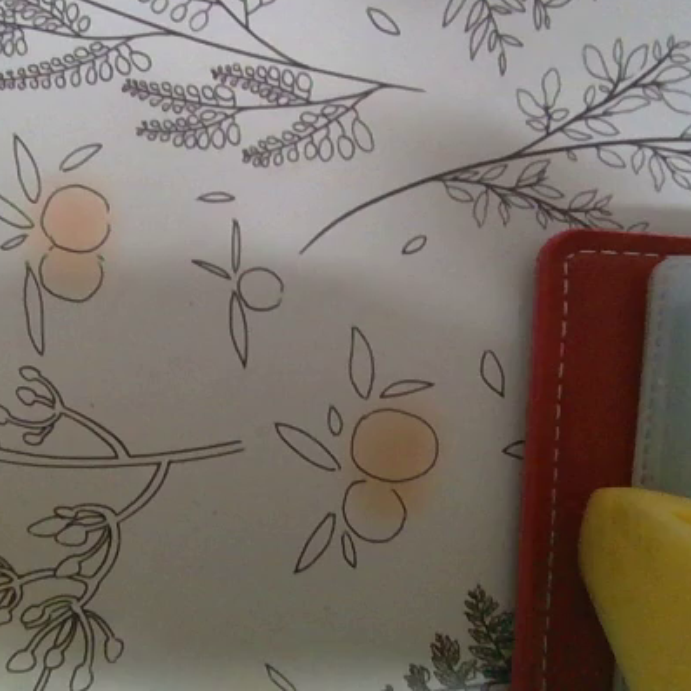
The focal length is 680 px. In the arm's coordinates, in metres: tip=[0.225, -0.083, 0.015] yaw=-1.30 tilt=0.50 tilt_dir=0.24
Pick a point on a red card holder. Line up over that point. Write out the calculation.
Red card holder: at (594, 274)
Spot straight below the gripper: (258, 508)
Gap right in the picture ≈ 0.050 m
Gap up in the picture ≈ 0.033 m
Picture right, in the arm's axes = (cos(yaw), sin(yaw)) = (cos(-1.30), sin(-1.30)) = (0.267, -0.964)
Picture up, in the arm's axes = (-sin(yaw), cos(yaw)) = (0.964, 0.267)
Move = gap right * picture right + gap up * picture up = 0.050 * (0.267, -0.964) + 0.033 * (0.964, 0.267) = (0.045, -0.039) m
Target = tip + move = (0.225, -0.083) + (0.045, -0.039) = (0.270, -0.122) m
Distance to move = sqrt(0.045^2 + (-0.039)^2) = 0.060 m
Lined up to begin with (within 0.02 m)? 0.060 >= 0.02, so no
